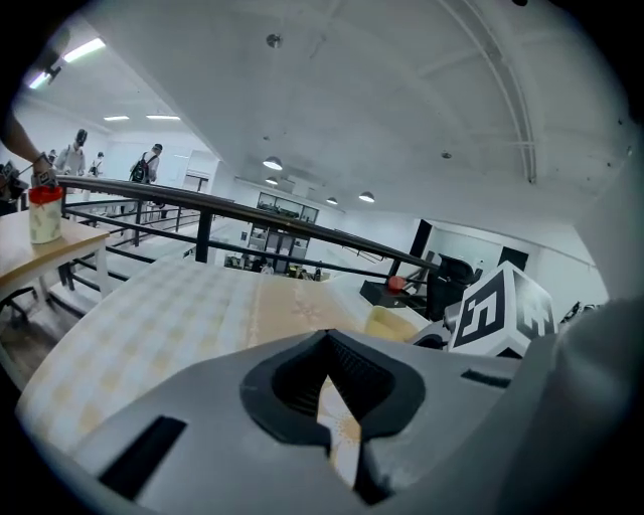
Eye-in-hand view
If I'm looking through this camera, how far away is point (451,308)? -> About 12.7 centimetres.
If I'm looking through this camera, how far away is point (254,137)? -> About 353.1 centimetres.
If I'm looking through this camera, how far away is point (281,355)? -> About 7.2 centimetres.
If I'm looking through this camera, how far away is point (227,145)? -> About 307.4 centimetres.
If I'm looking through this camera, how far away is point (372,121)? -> About 259.1 centimetres.
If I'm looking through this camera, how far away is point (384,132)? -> About 279.8 centimetres.
